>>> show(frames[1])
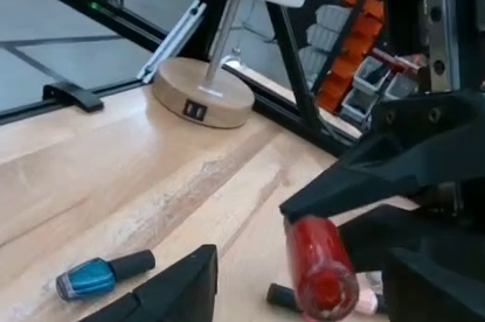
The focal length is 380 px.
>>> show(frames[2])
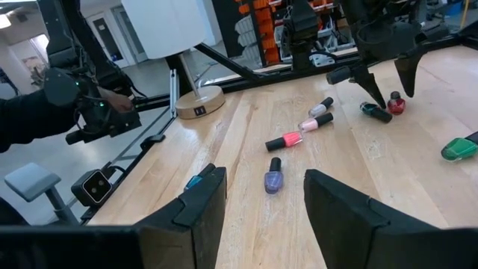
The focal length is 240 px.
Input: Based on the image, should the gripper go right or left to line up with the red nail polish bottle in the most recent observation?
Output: Right
